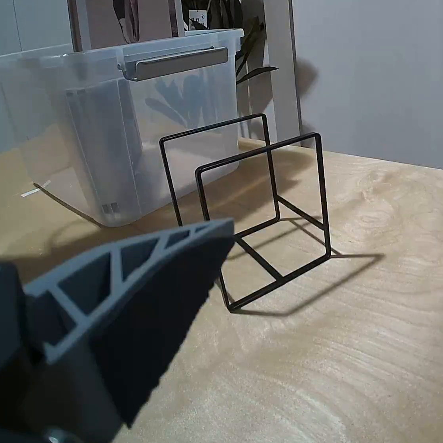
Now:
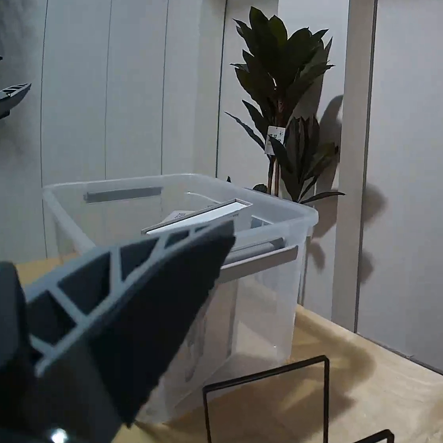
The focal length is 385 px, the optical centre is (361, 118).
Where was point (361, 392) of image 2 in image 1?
[303, 176]
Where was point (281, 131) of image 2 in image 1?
[202, 14]
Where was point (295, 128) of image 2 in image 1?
[217, 10]
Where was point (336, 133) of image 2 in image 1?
[258, 9]
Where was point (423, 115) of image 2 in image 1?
out of view
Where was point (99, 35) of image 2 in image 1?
out of view
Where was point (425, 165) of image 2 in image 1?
[350, 31]
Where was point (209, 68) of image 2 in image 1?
out of view
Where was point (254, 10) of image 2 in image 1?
out of view
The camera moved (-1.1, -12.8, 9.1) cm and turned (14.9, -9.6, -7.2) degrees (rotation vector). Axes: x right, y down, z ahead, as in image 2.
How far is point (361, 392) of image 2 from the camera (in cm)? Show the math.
Match in image 1: (303, 176)
Lens distortion: too large to triangulate
Depth by eye ≈ 48.4 cm
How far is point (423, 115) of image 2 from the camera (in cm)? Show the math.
Match in image 1: out of view, so can't triangulate
Depth by eye ≈ 169.0 cm
